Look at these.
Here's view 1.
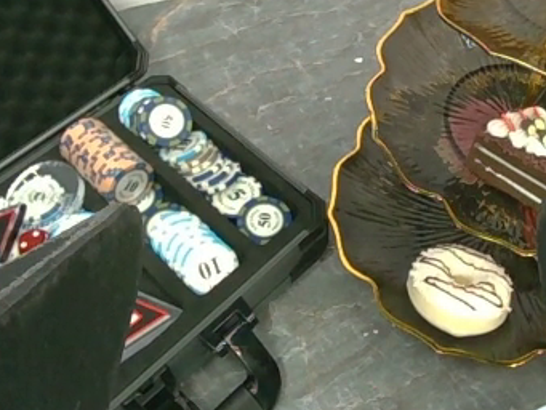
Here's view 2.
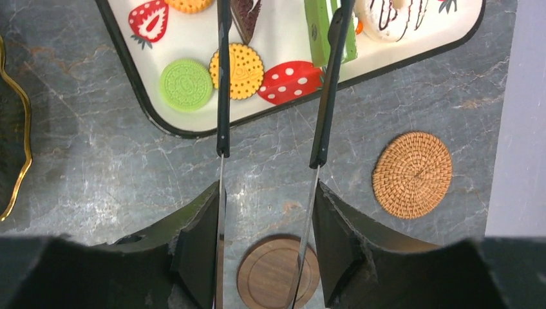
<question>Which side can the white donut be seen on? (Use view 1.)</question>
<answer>right</answer>
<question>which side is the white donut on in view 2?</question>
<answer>right</answer>
